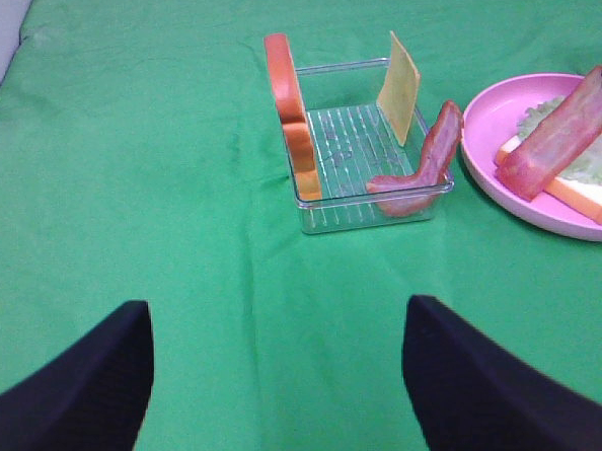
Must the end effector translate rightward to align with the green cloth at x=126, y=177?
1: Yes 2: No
2
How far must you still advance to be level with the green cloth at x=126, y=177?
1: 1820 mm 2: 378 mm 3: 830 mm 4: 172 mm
2
